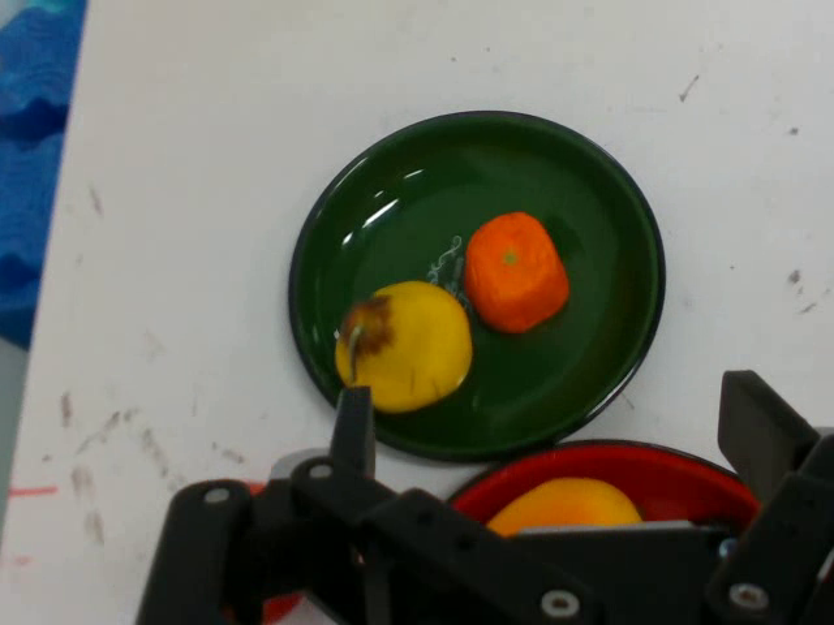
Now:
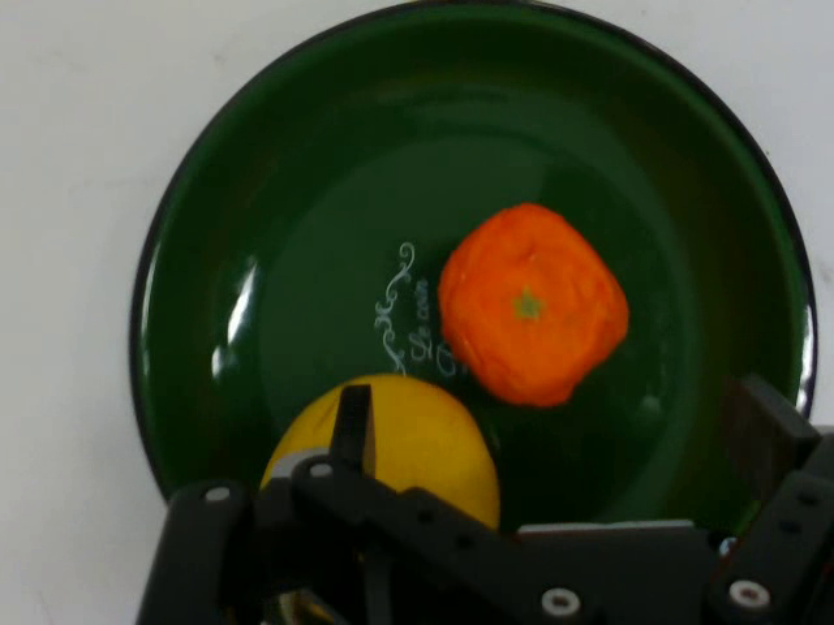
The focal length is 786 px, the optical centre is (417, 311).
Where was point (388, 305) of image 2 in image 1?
[438, 266]
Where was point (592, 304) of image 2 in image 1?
[542, 263]
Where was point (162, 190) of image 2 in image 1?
[327, 185]
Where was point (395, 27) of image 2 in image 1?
[478, 119]
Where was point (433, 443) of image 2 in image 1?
[442, 312]
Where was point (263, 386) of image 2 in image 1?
[356, 295]
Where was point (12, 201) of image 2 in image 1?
[242, 175]
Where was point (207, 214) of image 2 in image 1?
[351, 195]
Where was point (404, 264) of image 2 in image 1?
[453, 247]
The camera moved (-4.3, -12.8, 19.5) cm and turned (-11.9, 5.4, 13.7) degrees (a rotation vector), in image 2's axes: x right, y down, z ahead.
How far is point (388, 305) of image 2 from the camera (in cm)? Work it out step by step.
Same point in image 1: (438, 266)
Lens distortion: small
Without the rotation = (438, 266) rotated by (11.9, -5.4, -13.7) degrees = (332, 104)
Disparity in y = 104 - 305 = -201 px
Pixels from centre = 104 - 311 = -207 px
Depth = (focal length × move down - pixels from centre × move ahead) / disparity = (786 × (-12.8) - (-207) × 19.5) / (-201) = (-10060.8 - (-4036.5)) / (-201) = -6024.3 / (-201) = 30.0 cm
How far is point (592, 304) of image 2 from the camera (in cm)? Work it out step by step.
Same point in image 1: (542, 263)
Lens distortion: small
Without the rotation = (542, 263) rotated by (11.9, -5.4, -13.7) degrees = (436, 77)
Disparity in y = 77 - 304 = -227 px
Pixels from centre = 77 - 311 = -234 px
Depth = (focal length × move down - pixels from centre × move ahead) / disparity = (786 × (-12.8) - (-234) × 19.5) / (-227) = (-10060.8 - (-4563)) / (-227) = -5497.8 / (-227) = 24.2 cm
